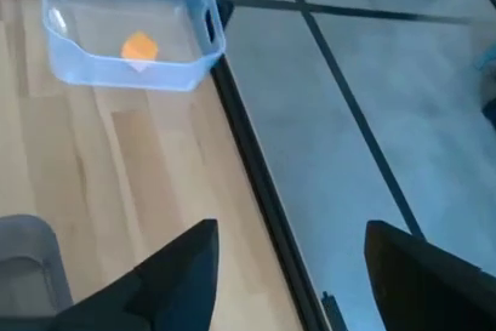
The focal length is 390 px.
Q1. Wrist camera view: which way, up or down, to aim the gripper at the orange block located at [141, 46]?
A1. Up

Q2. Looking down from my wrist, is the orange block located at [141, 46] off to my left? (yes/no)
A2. Yes

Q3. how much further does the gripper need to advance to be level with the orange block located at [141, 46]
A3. Roughly 414mm

